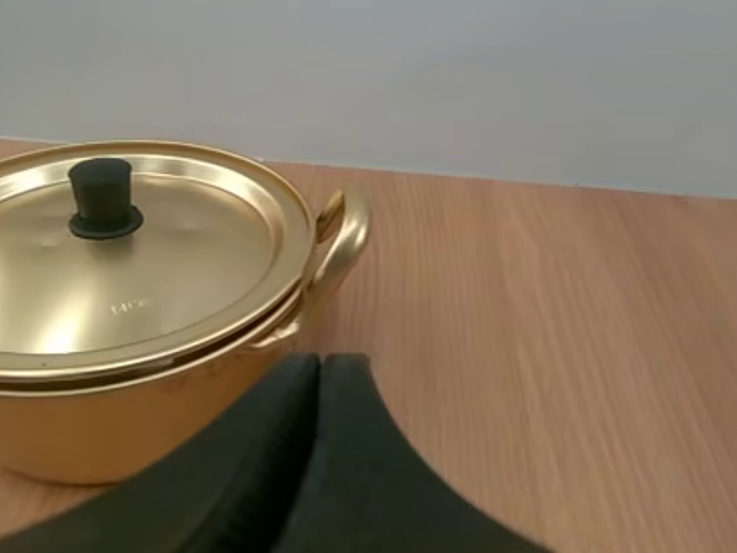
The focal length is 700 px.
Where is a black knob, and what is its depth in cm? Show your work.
Pixel: (103, 196)
Endpoints: (104, 158), (107, 239)
Apparent size = sqrt((107 - 104)^2 + (239 - 158)^2) = 81 px
Real size ≈ 3.2 cm
Depth = focal length * real size / apparent size = 700 * 3.2 / 81 = 27.7 cm
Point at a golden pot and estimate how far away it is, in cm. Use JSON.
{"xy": [103, 316], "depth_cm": 23.5}
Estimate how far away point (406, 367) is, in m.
0.334
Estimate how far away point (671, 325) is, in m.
0.374
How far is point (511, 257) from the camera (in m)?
0.423
